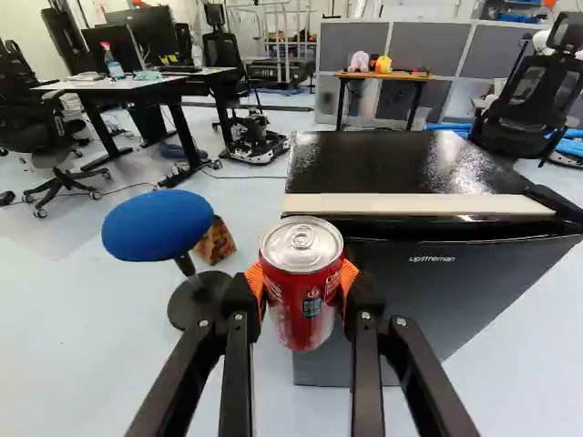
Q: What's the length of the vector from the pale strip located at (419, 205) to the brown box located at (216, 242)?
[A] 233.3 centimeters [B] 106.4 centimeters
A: B
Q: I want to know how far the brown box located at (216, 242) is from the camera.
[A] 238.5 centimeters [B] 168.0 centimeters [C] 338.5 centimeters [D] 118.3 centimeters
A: D
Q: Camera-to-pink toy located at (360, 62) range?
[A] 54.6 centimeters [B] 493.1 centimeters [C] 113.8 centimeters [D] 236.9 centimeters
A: D
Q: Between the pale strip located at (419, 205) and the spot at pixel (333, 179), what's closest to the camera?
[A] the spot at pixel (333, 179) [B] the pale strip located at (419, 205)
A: B
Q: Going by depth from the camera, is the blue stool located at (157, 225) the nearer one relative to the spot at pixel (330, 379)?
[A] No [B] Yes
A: B
